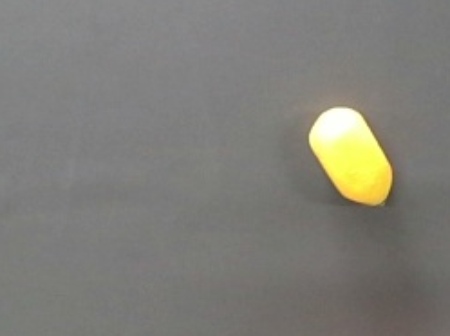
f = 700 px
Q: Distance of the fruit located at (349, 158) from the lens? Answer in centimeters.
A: That's 56.1 cm.
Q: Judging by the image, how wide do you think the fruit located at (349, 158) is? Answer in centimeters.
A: It's about 4.9 cm across.
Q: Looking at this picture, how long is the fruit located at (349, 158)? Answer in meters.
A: Probably 0.093 m.
